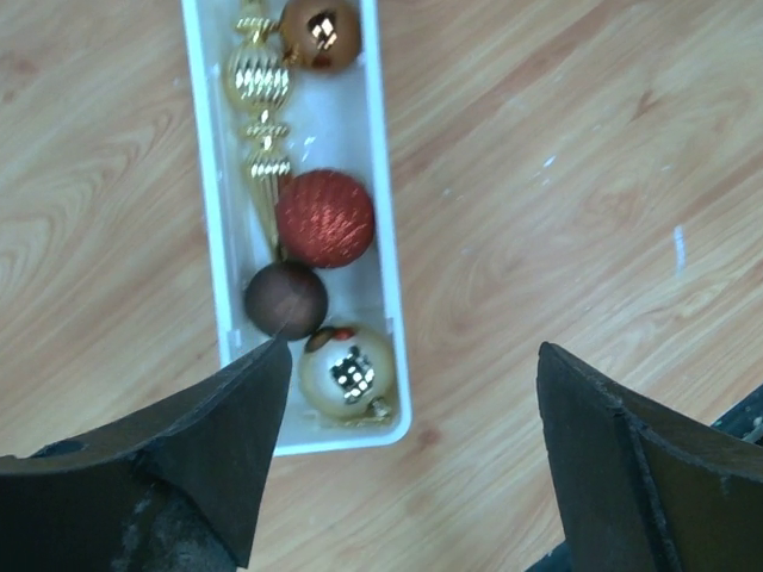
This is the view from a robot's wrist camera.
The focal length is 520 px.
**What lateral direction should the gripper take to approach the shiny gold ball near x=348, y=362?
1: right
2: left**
2

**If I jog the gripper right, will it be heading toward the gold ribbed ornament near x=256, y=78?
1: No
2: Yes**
1

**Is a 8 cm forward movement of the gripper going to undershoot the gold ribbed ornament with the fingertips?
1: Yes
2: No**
1

